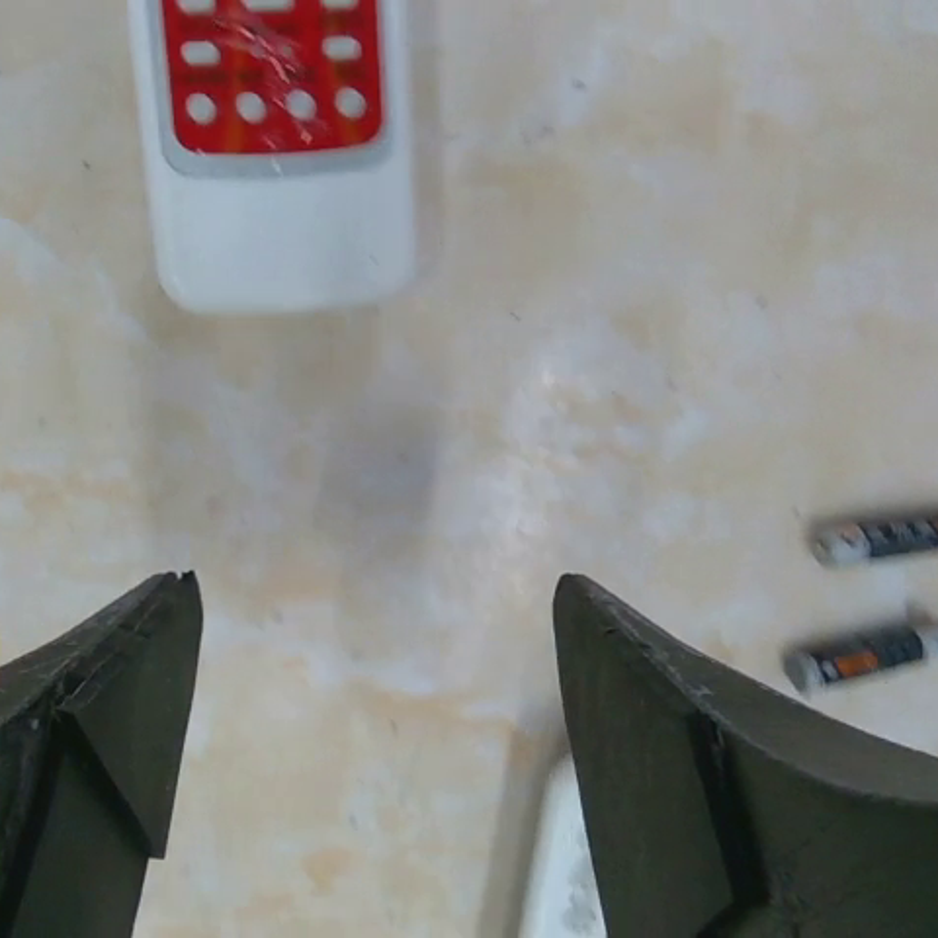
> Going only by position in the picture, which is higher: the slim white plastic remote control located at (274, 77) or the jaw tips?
The slim white plastic remote control located at (274, 77)
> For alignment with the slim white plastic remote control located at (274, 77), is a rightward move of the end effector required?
No
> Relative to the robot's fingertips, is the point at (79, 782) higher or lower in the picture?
Lower
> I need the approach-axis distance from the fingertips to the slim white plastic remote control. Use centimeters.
8.3 centimeters
